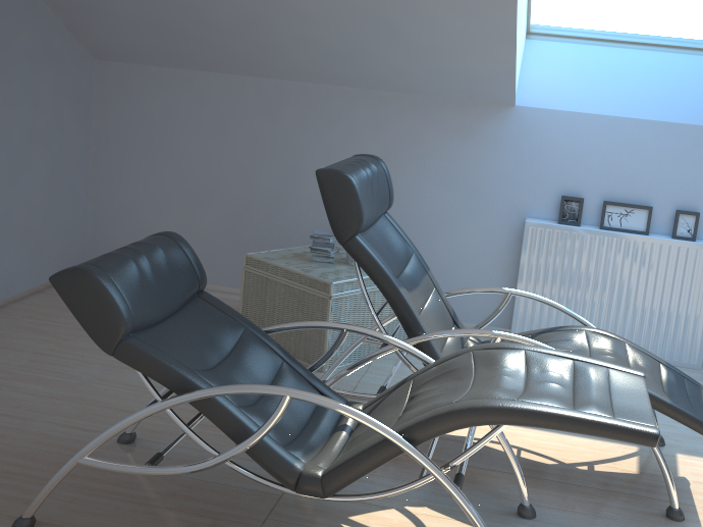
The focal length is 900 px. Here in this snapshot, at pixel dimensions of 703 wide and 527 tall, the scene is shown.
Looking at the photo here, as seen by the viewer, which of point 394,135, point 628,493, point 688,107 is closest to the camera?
point 628,493

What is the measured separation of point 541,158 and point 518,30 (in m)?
1.05

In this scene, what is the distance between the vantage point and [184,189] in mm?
6285

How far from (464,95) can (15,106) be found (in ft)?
8.93

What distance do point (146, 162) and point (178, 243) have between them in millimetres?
2851

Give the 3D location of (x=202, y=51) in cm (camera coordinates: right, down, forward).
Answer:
(-95, -136, 579)

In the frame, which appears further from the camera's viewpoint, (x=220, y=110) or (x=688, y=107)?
(x=220, y=110)

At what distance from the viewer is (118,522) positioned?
10.9 ft

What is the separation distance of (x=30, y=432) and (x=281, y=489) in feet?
4.84

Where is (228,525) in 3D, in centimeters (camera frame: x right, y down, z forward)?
(-45, 95, 336)

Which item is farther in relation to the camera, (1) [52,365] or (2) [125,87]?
(2) [125,87]

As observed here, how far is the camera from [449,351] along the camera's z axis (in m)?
4.16

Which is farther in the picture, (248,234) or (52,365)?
(248,234)

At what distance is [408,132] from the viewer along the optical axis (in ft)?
19.2

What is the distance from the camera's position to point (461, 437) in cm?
429

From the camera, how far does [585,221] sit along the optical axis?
570 centimetres

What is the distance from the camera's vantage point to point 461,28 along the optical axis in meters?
4.87

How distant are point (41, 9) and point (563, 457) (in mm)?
4013

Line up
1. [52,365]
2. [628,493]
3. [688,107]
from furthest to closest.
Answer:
[688,107]
[52,365]
[628,493]

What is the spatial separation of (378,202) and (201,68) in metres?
2.38

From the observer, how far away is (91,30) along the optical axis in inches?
228

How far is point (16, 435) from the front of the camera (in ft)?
12.9

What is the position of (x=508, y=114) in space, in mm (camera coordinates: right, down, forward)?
(999, -944, 5668)
